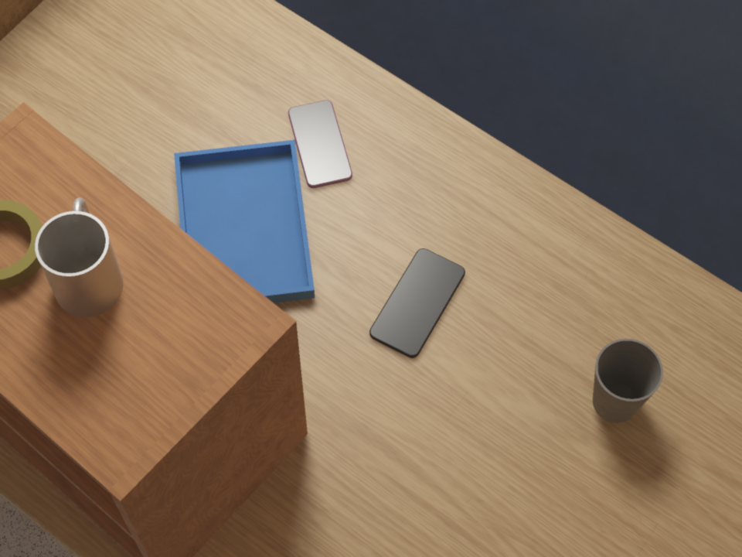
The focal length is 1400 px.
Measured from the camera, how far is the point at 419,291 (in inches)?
78.11

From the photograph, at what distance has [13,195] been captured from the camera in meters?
1.638

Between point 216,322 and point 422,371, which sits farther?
point 422,371

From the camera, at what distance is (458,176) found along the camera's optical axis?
6.816 ft

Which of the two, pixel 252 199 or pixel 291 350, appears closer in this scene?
pixel 291 350

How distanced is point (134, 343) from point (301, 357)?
1.404 feet

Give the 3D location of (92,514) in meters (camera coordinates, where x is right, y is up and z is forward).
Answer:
(-0.364, -0.308, 1.826)

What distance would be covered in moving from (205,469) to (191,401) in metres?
0.146

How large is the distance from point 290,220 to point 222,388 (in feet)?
1.808

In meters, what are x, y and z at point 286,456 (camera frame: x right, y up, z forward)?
(-0.114, -0.240, 1.881)

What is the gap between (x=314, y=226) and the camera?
2039 mm

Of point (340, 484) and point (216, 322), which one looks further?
point (340, 484)

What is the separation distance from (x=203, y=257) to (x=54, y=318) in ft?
0.591

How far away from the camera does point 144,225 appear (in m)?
1.621

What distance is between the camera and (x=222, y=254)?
2014mm

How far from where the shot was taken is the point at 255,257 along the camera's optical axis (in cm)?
201.2

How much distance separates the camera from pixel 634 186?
2.337 m
